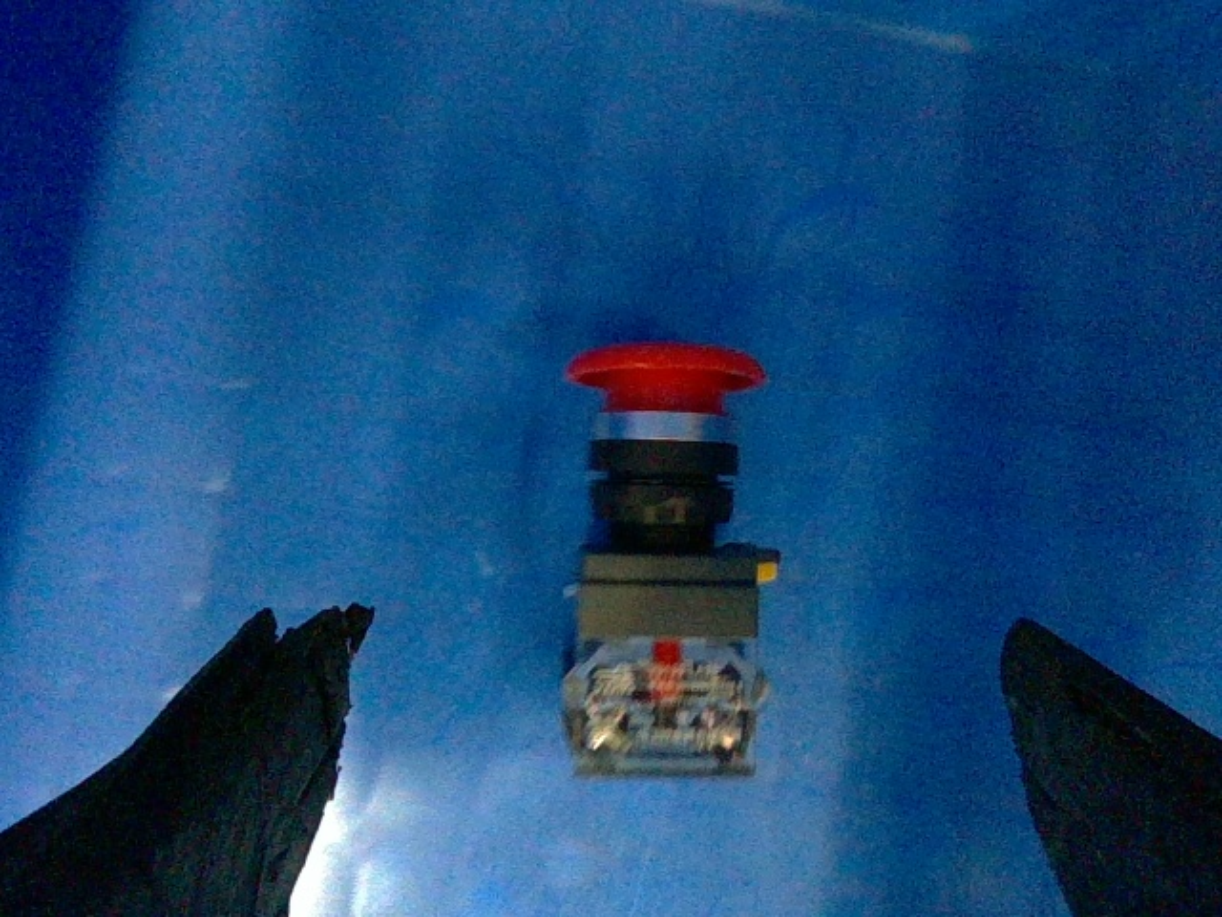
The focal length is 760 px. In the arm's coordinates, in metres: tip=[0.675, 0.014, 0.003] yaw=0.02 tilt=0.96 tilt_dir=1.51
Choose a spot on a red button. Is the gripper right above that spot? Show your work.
Red button: at (661, 554)
Spot straight below the gripper: (620, 694)
Error right in the picture ~ 0.008 m
Error up in the picture ~ 0.026 m
Picture right, in the arm's axes = (cos(yaw), sin(yaw)) = (cos(0.02), sin(0.02)) = (1.000, 0.020)
Picture up, in the arm's axes = (-sin(yaw), cos(yaw)) = (-0.020, 1.000)
Move = error right * picture right + error up * picture up = 0.008 * (1.000, 0.020) + 0.026 * (-0.020, 1.000) = (0.007, 0.026) m
Target = tip + move = (0.675, 0.014) + (0.007, 0.026) = (0.682, 0.040) m
Length of the move = sqrt(0.007**2 + 0.026**2) = 0.027 m
Lined up (within 0.02 m)? 0.027 >= 0.02, so no
